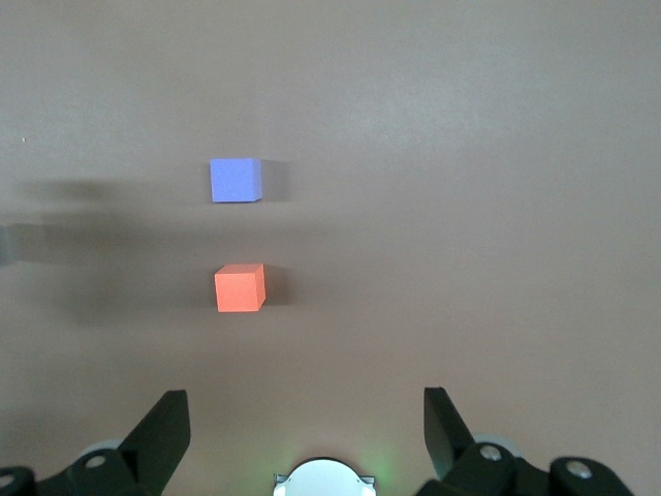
Locate the orange block and estimate the distance from the camera (centimetres).

(239,288), 59.8cm

